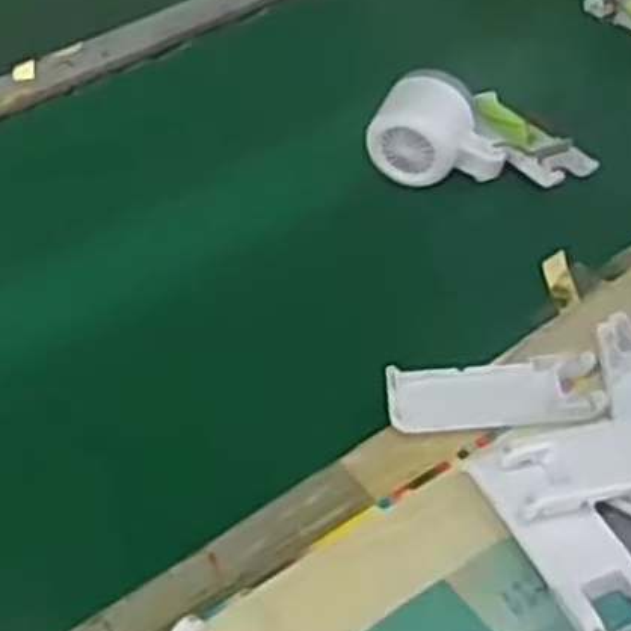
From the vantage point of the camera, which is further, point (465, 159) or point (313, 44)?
point (313, 44)

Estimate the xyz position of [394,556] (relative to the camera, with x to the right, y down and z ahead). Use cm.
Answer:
(3.5, 10.7, 52.1)

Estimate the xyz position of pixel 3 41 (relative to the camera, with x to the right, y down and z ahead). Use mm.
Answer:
(-242, -212, 868)

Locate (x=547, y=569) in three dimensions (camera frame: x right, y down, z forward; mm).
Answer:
(100, 109, 502)

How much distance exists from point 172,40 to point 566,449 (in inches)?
19.49

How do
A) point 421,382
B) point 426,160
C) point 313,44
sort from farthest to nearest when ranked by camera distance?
point 313,44 > point 426,160 > point 421,382

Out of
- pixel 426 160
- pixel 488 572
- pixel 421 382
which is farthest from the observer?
pixel 426 160

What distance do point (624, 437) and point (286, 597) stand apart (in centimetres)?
17.3

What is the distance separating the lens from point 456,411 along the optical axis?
0.57 metres

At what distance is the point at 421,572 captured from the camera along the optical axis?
516mm

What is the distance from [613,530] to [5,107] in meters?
0.53

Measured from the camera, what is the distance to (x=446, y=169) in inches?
27.75

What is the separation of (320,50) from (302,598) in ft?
1.55

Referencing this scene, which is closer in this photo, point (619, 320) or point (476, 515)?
point (476, 515)

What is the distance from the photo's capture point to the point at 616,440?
1.765 feet

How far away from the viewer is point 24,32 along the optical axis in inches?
34.44

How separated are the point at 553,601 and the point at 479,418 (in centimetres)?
10.2

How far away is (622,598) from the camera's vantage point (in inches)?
19.91

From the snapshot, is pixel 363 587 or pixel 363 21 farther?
pixel 363 21

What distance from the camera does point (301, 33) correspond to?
865 millimetres

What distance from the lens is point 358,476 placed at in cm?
55.5

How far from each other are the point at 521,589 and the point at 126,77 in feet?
1.68

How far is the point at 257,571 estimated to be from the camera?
0.53 metres
